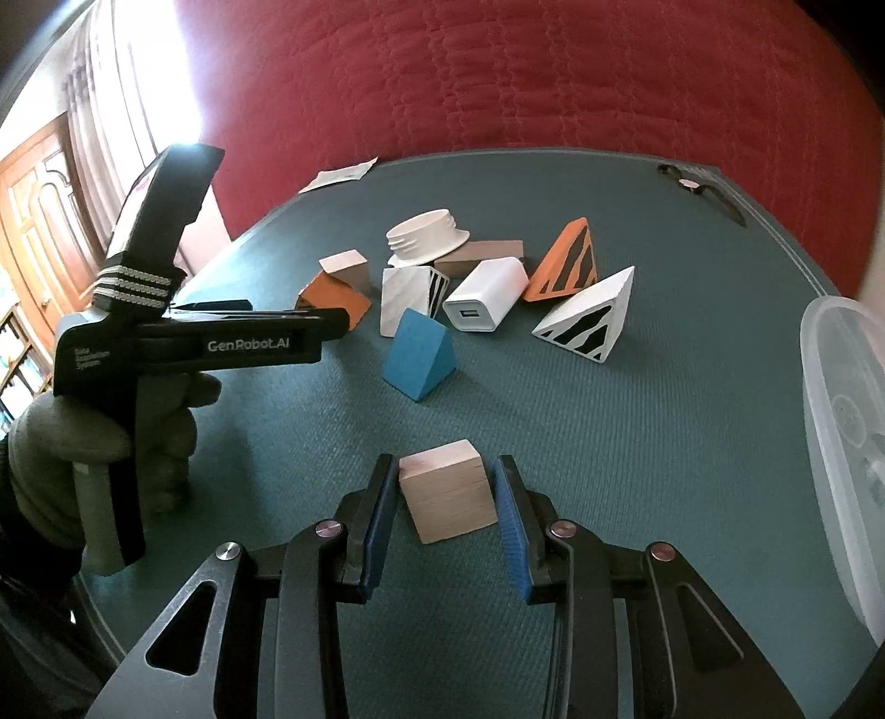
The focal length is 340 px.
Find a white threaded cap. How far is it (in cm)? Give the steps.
Pixel: (427, 236)
Opposite edges: (392, 252), (456, 224)
Span in the image = sqrt((456 - 392)**2 + (252 - 224)**2) = 70 px
Real span ~ 4.9 cm
Depth = focal length * real span / span in the image = 340 * 4.9 / 70 = 23.8 cm
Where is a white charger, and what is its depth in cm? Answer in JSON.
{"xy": [487, 303], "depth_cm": 16.6}
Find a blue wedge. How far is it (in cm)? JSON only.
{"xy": [420, 357], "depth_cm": 15.9}
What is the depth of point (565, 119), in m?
0.415
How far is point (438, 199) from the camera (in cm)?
34.5
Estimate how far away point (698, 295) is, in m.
0.173
